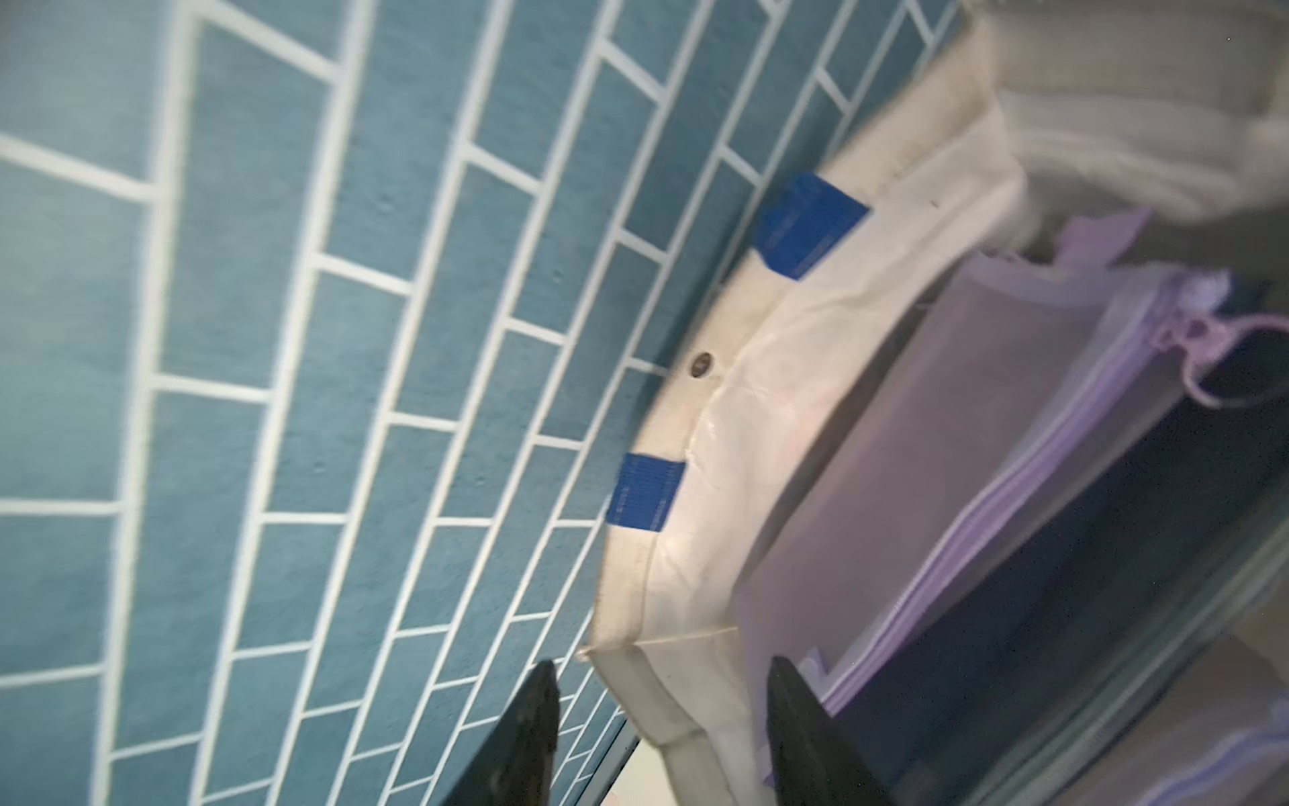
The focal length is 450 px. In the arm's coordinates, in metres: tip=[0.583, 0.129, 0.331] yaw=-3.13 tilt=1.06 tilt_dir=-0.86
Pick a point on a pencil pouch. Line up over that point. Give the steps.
Pencil pouch: at (908, 455)
Spot straight below the gripper: (897, 620)
Error right in the image ≈ 0.002 m
Error up in the image ≈ 0.063 m
Image right, in the arm's axes = (cos(yaw), sin(yaw)) = (cos(-3.13), sin(-3.13)) = (-1.000, -0.012)
Image up, in the arm's axes = (-sin(yaw), cos(yaw)) = (0.012, -1.000)
Move = error right × image right + error up × image up = 0.002 × (-1.000, -0.012) + 0.063 × (0.012, -1.000) = (-0.001, -0.063) m
Target = tip + move = (0.583, 0.129) + (-0.001, -0.063) = (0.582, 0.066) m
Distance to move = √((-0.001)² + (-0.063)²) = 0.063 m
Lined up before the move (within 0.02 m)? 0.063 ≥ 0.02, so no
